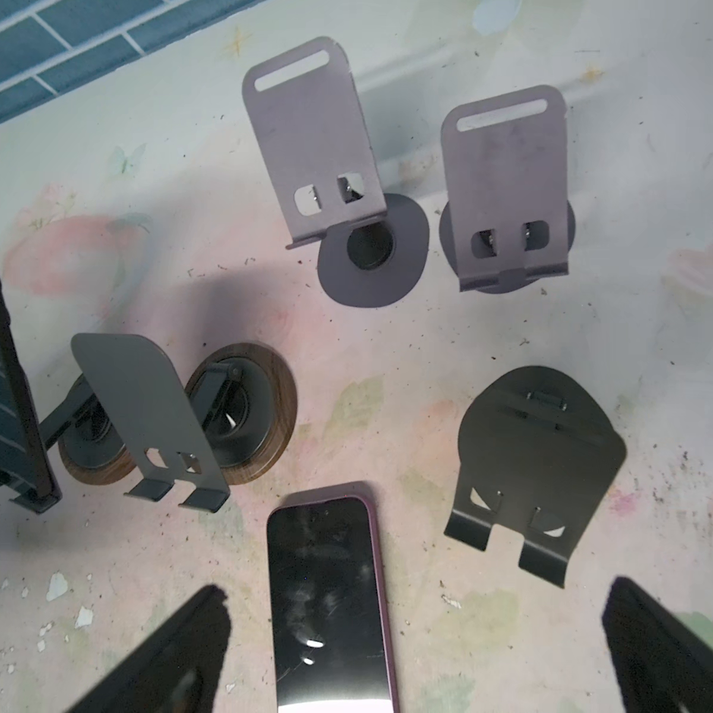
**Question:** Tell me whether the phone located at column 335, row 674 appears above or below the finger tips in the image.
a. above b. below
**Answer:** b. below

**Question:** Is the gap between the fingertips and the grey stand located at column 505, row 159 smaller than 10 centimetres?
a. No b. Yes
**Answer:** a. No

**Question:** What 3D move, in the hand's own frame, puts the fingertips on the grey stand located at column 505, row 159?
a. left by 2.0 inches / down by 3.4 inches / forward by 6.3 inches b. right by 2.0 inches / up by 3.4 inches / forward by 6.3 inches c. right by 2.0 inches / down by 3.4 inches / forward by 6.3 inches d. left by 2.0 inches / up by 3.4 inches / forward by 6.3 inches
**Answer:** b. right by 2.0 inches / up by 3.4 inches / forward by 6.3 inches

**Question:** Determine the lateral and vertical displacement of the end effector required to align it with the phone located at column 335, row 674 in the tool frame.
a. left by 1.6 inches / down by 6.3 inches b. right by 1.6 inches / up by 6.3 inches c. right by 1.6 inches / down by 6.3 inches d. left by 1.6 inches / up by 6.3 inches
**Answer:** a. left by 1.6 inches / down by 6.3 inches

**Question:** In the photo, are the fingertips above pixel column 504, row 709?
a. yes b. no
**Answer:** a. yes

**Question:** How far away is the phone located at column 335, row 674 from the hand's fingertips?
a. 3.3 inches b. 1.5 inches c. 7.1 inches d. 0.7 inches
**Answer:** c. 7.1 inches

